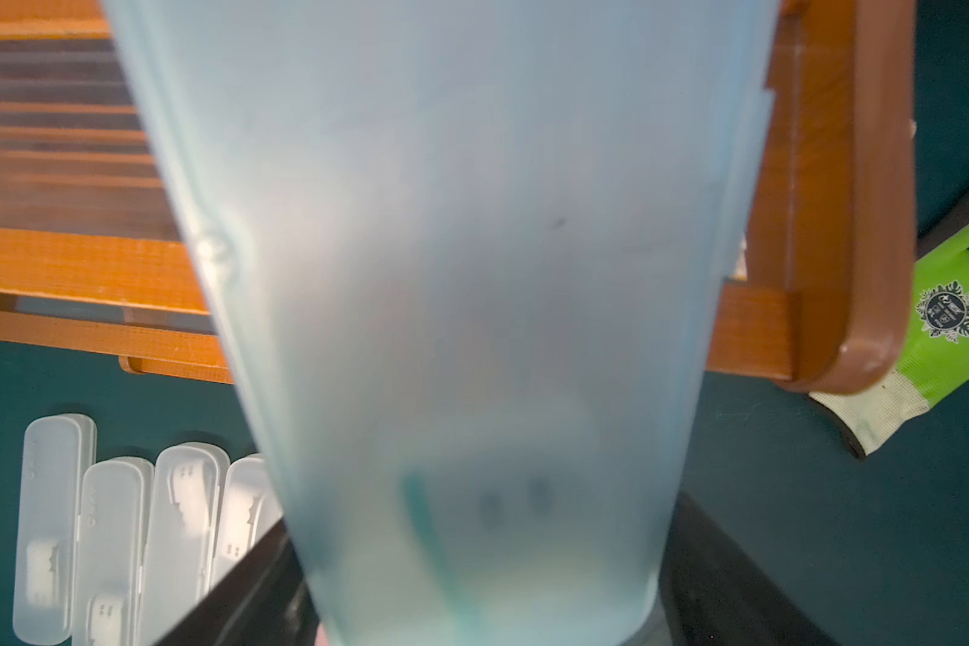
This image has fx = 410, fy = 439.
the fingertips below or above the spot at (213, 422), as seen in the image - below
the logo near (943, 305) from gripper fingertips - 43.2 cm
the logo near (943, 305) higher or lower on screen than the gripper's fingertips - higher
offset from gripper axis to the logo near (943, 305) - 36.3 cm to the right and 5.5 cm down
